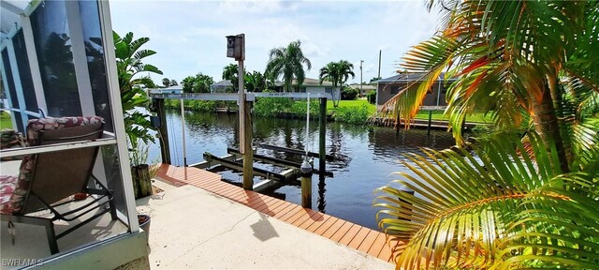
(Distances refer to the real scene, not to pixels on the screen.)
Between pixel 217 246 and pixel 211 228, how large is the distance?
1.48 feet

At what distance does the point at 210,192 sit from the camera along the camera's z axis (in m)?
4.86

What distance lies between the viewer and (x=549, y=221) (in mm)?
1041

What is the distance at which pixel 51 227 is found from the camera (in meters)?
1.94

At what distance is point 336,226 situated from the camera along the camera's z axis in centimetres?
379

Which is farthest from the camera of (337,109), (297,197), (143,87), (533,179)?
(337,109)

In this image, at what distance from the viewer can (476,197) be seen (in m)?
1.47

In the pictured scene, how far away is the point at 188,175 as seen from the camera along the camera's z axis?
587 cm

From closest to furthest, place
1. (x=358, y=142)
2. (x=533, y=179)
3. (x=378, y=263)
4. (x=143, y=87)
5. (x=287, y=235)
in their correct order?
(x=533, y=179)
(x=378, y=263)
(x=287, y=235)
(x=143, y=87)
(x=358, y=142)

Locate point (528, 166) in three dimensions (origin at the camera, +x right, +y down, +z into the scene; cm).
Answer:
(128, 18, 149)

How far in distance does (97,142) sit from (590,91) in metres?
3.85

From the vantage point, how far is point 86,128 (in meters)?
2.00

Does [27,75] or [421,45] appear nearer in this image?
[421,45]

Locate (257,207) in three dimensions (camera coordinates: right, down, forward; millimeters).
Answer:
(-672, 1170, 4297)

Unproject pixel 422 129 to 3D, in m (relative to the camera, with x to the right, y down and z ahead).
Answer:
(8.13, -0.34, 17.61)

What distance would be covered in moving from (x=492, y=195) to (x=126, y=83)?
4887mm

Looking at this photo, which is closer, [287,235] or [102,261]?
[102,261]

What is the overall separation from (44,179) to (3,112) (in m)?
1.00

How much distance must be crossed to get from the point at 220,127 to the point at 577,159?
20348 millimetres

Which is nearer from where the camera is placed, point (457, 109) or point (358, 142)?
point (457, 109)

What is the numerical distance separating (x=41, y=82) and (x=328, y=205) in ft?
19.7

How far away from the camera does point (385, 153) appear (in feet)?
41.7

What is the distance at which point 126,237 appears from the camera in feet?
6.59
